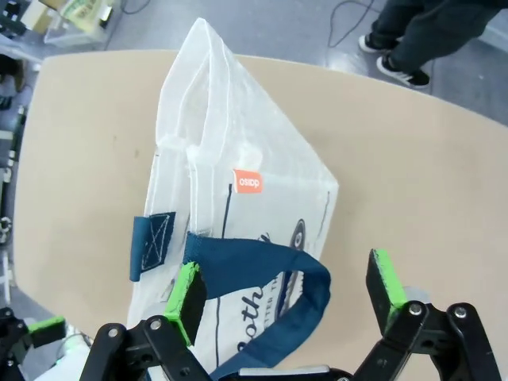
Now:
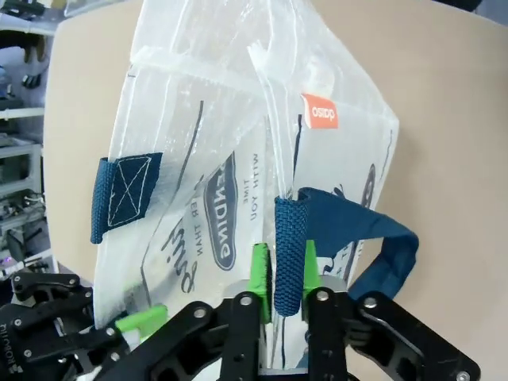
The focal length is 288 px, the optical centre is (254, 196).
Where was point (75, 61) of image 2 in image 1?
[58, 98]
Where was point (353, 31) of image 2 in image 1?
[307, 104]
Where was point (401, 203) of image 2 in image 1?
[339, 253]
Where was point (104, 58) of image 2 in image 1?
[85, 101]
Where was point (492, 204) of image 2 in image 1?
[424, 253]
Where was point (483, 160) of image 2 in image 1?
[415, 216]
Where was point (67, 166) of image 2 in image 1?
[39, 198]
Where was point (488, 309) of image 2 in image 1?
hidden
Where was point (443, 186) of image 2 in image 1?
[377, 238]
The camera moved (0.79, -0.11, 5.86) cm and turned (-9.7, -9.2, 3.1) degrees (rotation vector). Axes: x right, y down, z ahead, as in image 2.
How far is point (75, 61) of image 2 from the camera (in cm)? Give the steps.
Match in image 1: (58, 98)
Lens distortion: too large to triangulate
Estimated depth ≈ 47.1 cm
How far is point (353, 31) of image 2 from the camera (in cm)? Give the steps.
Match in image 1: (307, 104)
Lens distortion: too large to triangulate
Estimated depth ≈ 30.9 cm
